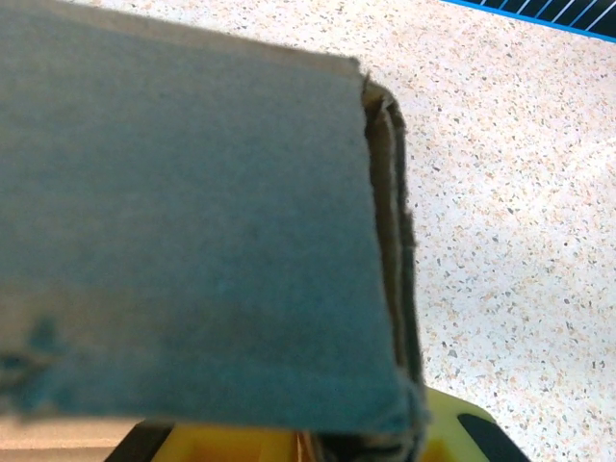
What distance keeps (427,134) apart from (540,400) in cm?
17.7

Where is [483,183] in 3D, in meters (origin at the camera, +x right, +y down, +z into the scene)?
(0.118, -0.035, 0.254)

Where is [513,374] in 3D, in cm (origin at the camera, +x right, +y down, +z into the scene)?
(11.7, 8.0, 21.4)

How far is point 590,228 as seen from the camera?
10.26 inches

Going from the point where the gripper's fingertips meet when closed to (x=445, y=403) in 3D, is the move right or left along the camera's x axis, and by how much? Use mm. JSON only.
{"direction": "right", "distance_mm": 23}

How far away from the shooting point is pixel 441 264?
228 mm

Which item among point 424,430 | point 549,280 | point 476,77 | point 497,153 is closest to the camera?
point 424,430

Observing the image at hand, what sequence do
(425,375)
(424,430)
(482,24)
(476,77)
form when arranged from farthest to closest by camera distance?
1. (482,24)
2. (476,77)
3. (425,375)
4. (424,430)

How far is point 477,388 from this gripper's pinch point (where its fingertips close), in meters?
0.15

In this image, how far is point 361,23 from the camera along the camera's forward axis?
28.0 cm

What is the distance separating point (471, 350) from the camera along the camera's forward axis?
8.41 inches

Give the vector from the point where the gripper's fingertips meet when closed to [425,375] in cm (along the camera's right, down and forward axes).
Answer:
(6.2, 4.2, 11.1)

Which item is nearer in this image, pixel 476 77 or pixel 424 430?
pixel 424 430

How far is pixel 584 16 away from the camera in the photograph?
33.7 centimetres

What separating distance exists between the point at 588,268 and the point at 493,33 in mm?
200

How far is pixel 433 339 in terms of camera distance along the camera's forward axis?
0.21 metres

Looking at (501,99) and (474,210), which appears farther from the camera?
(501,99)

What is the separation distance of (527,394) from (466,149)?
158 millimetres

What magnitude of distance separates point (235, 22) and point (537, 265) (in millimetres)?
258

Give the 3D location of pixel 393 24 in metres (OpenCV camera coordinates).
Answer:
(0.064, -0.161, 0.287)

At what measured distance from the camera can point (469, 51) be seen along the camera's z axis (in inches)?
11.57

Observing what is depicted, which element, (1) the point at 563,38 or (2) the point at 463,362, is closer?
(2) the point at 463,362

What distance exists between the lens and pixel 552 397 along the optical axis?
214 millimetres

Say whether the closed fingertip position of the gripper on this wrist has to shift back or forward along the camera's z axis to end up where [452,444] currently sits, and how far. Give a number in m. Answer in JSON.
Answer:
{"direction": "back", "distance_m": 0.037}

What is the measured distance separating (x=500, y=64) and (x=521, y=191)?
0.11 metres

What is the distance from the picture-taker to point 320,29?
270 millimetres

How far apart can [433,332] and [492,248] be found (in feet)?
0.23
